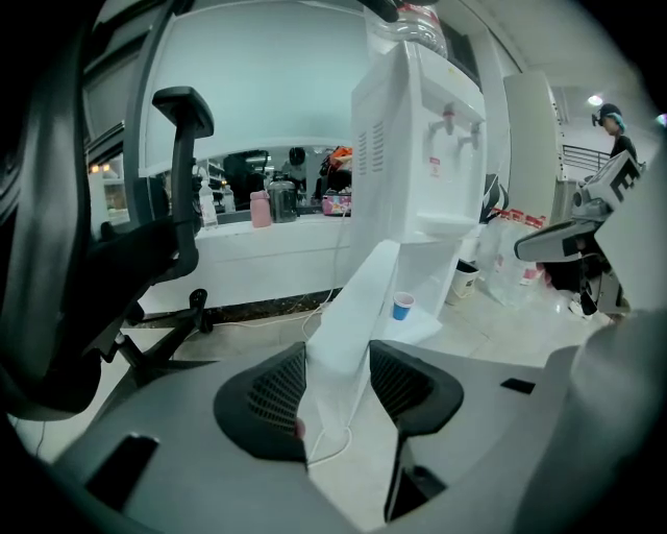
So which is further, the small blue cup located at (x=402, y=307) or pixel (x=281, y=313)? I think pixel (x=281, y=313).
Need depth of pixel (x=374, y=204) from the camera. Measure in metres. 0.364 m from the camera.
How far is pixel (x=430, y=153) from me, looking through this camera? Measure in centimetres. Around 25.4 cm.
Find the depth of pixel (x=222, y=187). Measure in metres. It's roughly 0.714 m from the lens.
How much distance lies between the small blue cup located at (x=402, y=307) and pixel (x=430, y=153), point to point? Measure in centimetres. 42.3 cm or so.
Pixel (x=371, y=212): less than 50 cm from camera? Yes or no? Yes.
